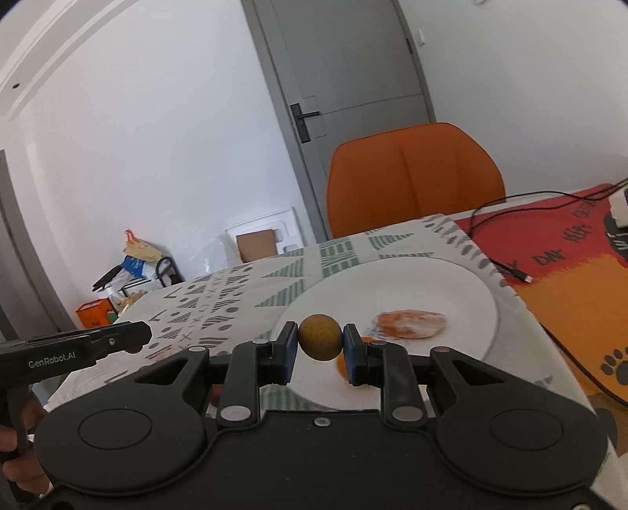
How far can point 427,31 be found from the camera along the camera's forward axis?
1065 mm

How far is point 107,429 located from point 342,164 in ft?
2.398

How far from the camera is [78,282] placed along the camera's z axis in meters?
1.934

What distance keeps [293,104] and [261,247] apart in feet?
2.845

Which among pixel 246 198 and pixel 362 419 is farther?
pixel 246 198

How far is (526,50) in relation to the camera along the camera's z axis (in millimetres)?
532

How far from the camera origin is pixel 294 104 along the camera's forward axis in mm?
1458

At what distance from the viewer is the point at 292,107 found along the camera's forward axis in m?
1.464

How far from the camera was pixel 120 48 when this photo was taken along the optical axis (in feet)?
3.991

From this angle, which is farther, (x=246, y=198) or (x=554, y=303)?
(x=246, y=198)

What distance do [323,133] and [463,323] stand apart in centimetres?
150.8

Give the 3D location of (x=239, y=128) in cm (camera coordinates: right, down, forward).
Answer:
(-47.7, -75.3, 151.7)

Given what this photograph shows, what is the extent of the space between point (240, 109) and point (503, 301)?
1.651 metres

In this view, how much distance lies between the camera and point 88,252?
1.819m

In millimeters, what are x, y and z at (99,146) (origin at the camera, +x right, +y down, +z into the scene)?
(-1575, -799, 1502)

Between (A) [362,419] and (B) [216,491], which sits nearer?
(B) [216,491]

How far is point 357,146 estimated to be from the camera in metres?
0.729

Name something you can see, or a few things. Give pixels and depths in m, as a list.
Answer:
- round yellow-brown fruit (320,342): 0.119 m
- red mat (568,251): 0.289 m
- white plate (451,283): 0.270 m
